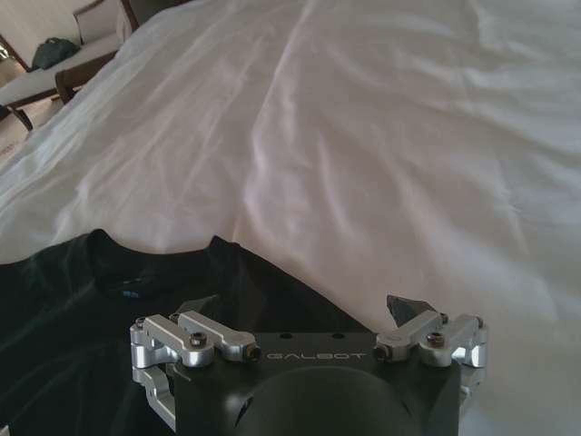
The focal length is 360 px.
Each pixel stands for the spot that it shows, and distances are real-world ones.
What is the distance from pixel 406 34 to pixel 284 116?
222 mm

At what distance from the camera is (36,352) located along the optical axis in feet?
1.03

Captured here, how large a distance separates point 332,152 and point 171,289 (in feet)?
0.68

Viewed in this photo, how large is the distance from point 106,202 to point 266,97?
0.25 meters

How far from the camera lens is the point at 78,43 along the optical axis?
3.22 metres

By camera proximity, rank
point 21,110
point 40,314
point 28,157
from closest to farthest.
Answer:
point 40,314 < point 28,157 < point 21,110

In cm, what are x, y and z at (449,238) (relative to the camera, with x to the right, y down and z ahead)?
(11.9, 1.3, 25.9)

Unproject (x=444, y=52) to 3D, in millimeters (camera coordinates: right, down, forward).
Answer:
(195, -208, 435)

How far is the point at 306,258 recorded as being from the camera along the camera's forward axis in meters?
0.30

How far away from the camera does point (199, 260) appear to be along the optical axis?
33.6 centimetres

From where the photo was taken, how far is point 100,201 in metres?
0.46

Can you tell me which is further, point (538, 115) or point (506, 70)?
point (506, 70)

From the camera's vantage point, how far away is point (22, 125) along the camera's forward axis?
3.42m

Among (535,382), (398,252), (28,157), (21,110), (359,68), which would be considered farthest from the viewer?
(21,110)

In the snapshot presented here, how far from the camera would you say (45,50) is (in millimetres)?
2928

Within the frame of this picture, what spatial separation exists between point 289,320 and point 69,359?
7.79 inches

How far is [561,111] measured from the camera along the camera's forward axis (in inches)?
11.75

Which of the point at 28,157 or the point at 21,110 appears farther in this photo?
the point at 21,110

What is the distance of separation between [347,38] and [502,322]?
46.5 cm

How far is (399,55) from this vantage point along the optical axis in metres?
0.46

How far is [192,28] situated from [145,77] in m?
0.29

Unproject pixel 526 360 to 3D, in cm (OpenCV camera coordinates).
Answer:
(12.6, 7.3, 18.5)

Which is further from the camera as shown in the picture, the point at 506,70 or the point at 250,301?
the point at 506,70
